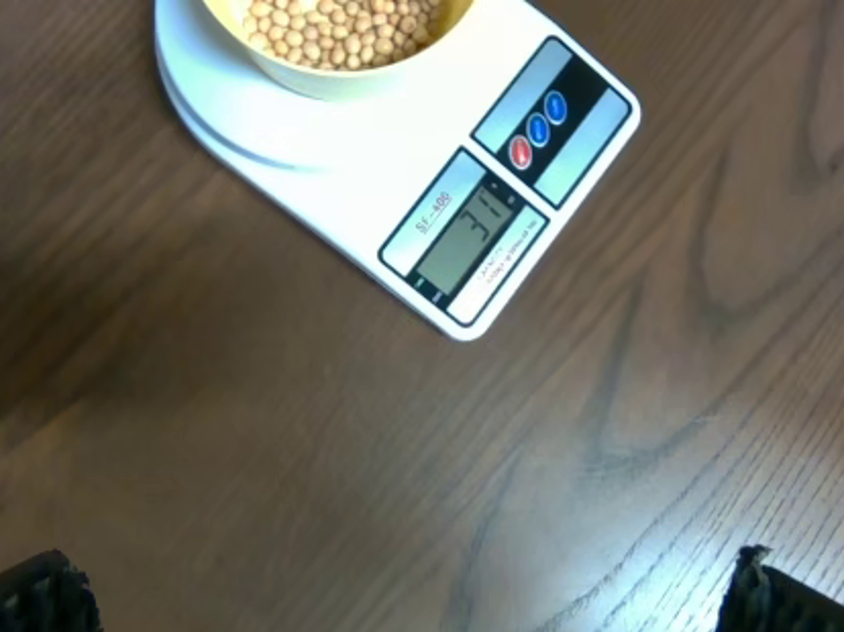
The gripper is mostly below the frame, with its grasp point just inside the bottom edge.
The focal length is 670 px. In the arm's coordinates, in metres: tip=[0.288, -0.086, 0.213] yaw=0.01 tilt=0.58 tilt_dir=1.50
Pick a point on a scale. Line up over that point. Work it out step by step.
Scale: pixel (439, 172)
Going straight down, the gripper lands at: (383, 496)
Offset right in the image ≈ 0.022 m
Offset up in the image ≈ 0.150 m
Image right, in the arm's axes = (cos(yaw), sin(yaw)) = (cos(0.01), sin(0.01)) = (1.000, 0.010)
Image up, in the arm's axes = (-sin(yaw), cos(yaw)) = (-0.010, 1.000)
Move = offset right × image right + offset up × image up = 0.022 × (1.000, 0.010) + 0.150 × (-0.010, 1.000) = (0.020, 0.150) m
Target = tip + move = (0.288, -0.086) + (0.020, 0.150) = (0.308, 0.064) m
Length of the move = √(0.020² + 0.150²) = 0.151 m
Lined up to begin with (within 0.02 m)? 0.151 ≥ 0.02, so no
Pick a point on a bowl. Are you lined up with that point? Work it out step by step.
Bowl: pixel (327, 84)
Going straight down, the gripper lands at: (383, 496)
Offset right in the image ≈ -0.026 m
Offset up in the image ≈ 0.164 m
Image right, in the arm's axes = (cos(yaw), sin(yaw)) = (cos(0.01), sin(0.01)) = (1.000, 0.010)
Image up, in the arm's axes = (-sin(yaw), cos(yaw)) = (-0.010, 1.000)
Move = offset right × image right + offset up × image up = -0.026 × (1.000, 0.010) + 0.164 × (-0.010, 1.000) = (-0.028, 0.164) m
Target = tip + move = (0.288, -0.086) + (-0.028, 0.164) = (0.260, 0.078) m
Length of the move = √((-0.028)² + 0.164²) = 0.166 m
Lined up (within 0.02 m)? 0.166 ≥ 0.02, so no
